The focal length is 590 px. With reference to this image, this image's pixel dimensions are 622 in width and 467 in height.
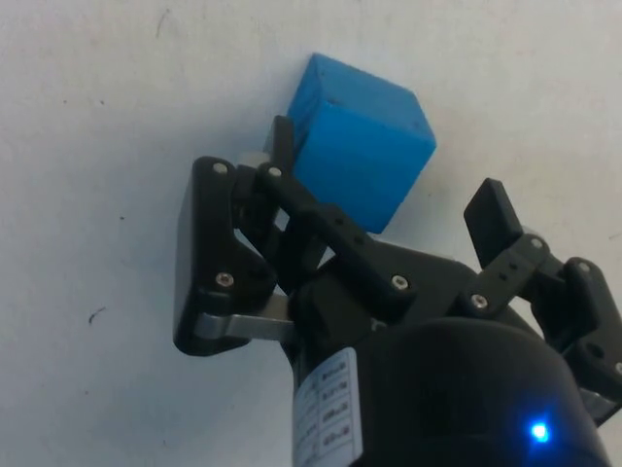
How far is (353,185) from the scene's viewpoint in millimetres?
236

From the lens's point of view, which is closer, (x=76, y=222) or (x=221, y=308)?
(x=221, y=308)

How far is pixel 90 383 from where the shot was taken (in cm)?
37.3

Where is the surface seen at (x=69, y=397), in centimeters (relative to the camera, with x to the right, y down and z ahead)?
(-15.5, 9.7, 37.9)

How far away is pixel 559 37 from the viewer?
261mm

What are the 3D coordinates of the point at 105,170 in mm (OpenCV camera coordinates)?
(-98, -35, 281)

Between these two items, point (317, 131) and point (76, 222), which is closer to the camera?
point (317, 131)

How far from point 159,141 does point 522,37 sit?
168 millimetres

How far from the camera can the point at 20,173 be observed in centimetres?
27.9

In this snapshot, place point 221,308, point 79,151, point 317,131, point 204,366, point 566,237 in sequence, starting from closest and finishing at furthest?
point 221,308 < point 317,131 < point 79,151 < point 566,237 < point 204,366

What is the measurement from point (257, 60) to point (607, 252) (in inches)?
8.90

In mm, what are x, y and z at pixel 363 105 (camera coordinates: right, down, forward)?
(20, -53, 228)

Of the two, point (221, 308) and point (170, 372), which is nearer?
point (221, 308)

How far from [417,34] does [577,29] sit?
0.071 m

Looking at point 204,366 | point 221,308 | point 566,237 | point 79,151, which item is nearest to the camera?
point 221,308

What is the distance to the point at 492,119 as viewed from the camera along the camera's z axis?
0.282m

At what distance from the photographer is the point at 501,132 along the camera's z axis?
287 millimetres

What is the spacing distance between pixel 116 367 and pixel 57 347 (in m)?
0.036

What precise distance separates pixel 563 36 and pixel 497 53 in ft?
0.095

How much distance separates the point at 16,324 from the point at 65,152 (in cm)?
12.0

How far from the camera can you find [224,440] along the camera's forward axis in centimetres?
42.0

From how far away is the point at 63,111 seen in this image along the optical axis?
26.2 centimetres

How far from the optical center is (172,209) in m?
0.298
